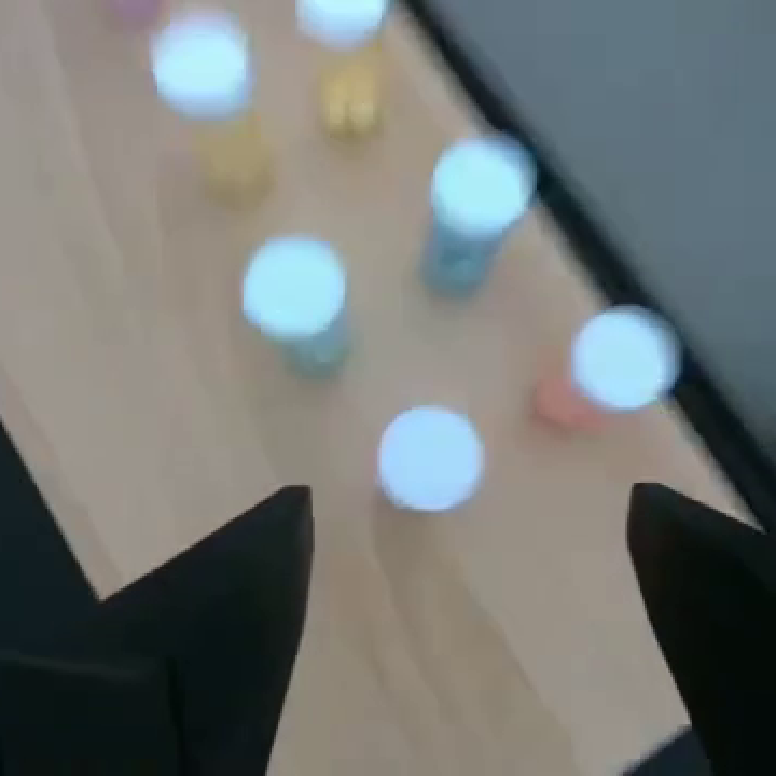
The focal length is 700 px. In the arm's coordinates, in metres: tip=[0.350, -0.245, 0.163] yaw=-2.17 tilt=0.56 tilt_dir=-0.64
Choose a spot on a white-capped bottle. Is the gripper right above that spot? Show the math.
White-capped bottle: pixel (432, 458)
Spot straight below the gripper: (436, 518)
Gap right in the picture ≈ -0.001 m
Gap up in the picture ≈ 0.015 m
Picture right, in the arm's axes = (cos(yaw), sin(yaw)) = (cos(-2.17), sin(-2.17)) = (-0.564, -0.826)
Picture up, in the arm's axes = (-sin(yaw), cos(yaw)) = (0.826, -0.564)
Move = gap right * picture right + gap up * picture up = -0.001 * (-0.564, -0.826) + 0.015 * (0.826, -0.564) = (0.013, -0.008) m
New position = tip + move = (0.350, -0.245) + (0.013, -0.008) = (0.363, -0.253) m
Distance to move = sqrt(0.013^2 + (-0.008)^2) = 0.015 m
Lined up (within 0.02 m)? 0.015 < 0.02, so yes
